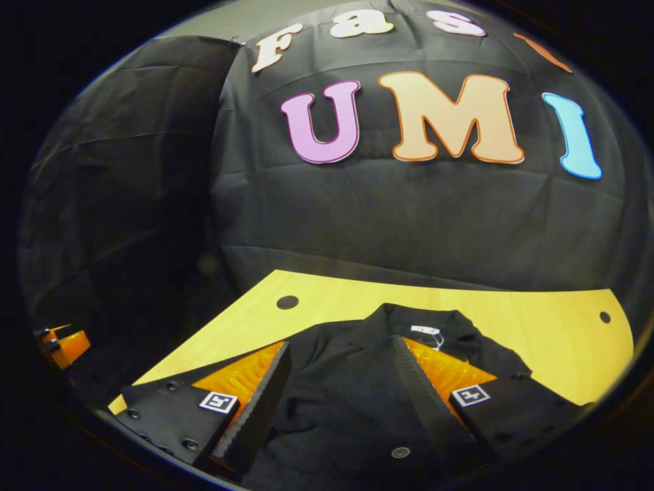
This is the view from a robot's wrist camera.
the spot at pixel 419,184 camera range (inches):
21.4
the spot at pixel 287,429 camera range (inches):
7.1
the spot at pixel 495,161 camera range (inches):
16.0
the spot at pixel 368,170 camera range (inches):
23.6
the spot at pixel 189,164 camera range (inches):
30.3
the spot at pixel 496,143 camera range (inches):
15.1
